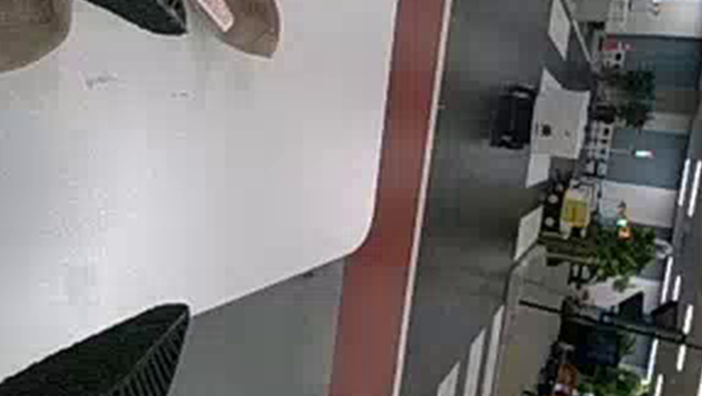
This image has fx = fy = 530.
Measured from the camera, the small white tag at pixel x=216, y=6 is 0.28 metres away.
The estimated depth of the point at x=30, y=155 from the camera is 0.24 metres.
Between the small white tag at pixel x=216, y=6 and the point at x=30, y=155, the distance is 0.11 metres.
Of the point at x=402, y=370 and the point at x=336, y=135, the one in front from the camera's view is the point at x=336, y=135.
